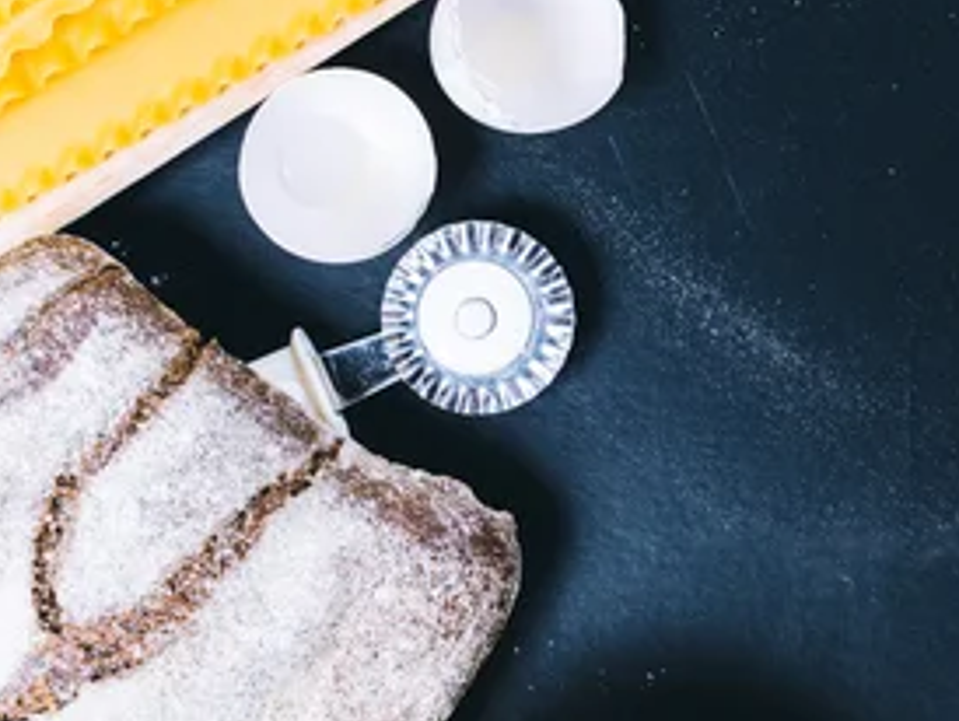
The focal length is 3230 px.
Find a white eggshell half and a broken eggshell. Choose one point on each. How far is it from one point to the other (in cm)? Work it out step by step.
White eggshell half: pixel (337, 166), depth ≈ 82.8 cm
Broken eggshell: pixel (530, 40), depth ≈ 82.3 cm
Offset across the image ≈ 5.9 cm
Depth offset = 82.8 - 82.3 = 0.5 cm
Total distance = √(offset across the image² + depth offset²) = √(5.9² + 0.5²) = 5.9 cm
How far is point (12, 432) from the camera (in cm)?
79.4
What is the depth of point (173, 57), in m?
0.813
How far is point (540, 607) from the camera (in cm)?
84.6
